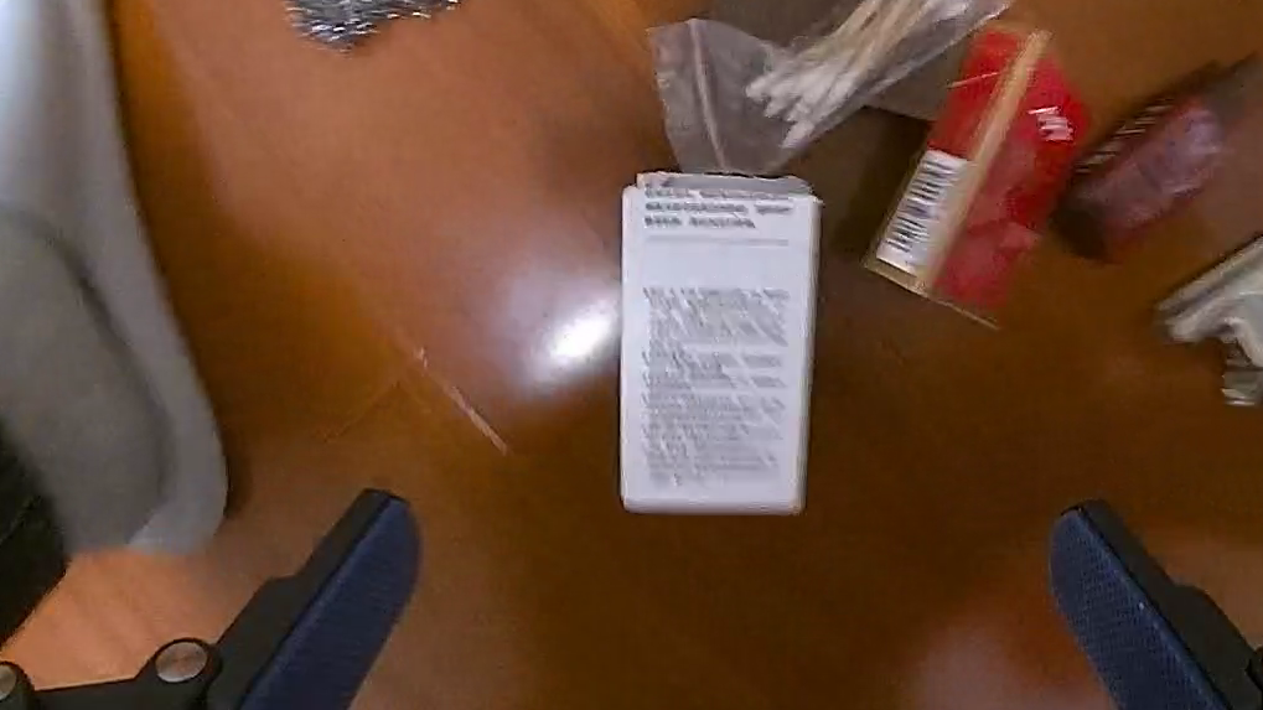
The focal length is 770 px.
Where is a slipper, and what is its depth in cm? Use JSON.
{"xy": [78, 175], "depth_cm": 20.1}
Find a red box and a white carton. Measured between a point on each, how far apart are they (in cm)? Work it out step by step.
Red box: pixel (987, 180), depth ≈ 22.7 cm
White carton: pixel (718, 258), depth ≈ 21.2 cm
Difference across the image ≈ 8.7 cm
Depth difference = 22.7 − 21.2 = 1.5 cm
Straight-line distance = √(difference across the image² + depth difference²) = √(8.7² + 1.5²) = 8.8 cm
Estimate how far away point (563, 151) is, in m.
0.251
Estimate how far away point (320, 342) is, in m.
0.260
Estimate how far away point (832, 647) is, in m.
0.286
